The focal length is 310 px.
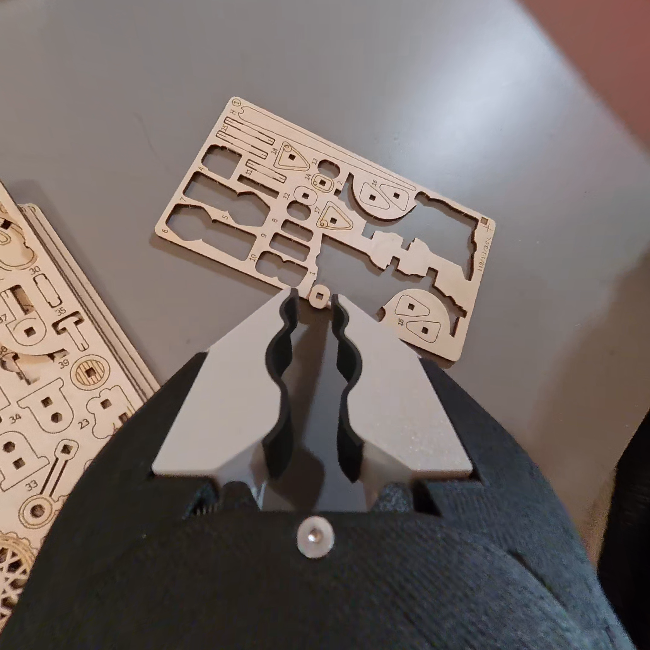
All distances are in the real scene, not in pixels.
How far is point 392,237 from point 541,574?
150mm

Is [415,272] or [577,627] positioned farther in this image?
[415,272]

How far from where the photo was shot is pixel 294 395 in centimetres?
14.8

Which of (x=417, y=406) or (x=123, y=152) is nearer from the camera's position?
(x=417, y=406)

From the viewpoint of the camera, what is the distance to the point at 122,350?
0.436 feet

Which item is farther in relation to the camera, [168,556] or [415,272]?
[415,272]

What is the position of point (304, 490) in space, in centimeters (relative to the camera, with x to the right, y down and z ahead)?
(-0.9, 7.5, 14.1)

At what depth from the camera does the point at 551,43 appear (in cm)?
22.8

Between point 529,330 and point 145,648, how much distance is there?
203mm

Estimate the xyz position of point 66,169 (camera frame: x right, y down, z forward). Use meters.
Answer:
(-0.123, -0.074, 0.146)

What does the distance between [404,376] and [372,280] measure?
0.290ft

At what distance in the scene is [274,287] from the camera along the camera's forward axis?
156 mm

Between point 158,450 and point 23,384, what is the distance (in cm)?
9.4

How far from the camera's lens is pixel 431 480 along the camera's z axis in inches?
2.49

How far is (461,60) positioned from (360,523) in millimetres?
274

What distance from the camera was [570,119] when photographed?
0.218 meters

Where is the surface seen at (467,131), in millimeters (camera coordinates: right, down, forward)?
(90, -122, 199)

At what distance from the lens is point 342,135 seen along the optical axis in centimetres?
18.0

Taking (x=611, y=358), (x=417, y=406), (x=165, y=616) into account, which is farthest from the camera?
(x=611, y=358)

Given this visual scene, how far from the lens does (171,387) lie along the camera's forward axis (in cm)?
8.2

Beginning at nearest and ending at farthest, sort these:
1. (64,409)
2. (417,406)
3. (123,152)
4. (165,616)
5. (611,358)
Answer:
1. (165,616)
2. (417,406)
3. (64,409)
4. (123,152)
5. (611,358)

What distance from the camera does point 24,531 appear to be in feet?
0.357

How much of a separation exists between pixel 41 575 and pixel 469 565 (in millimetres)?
66
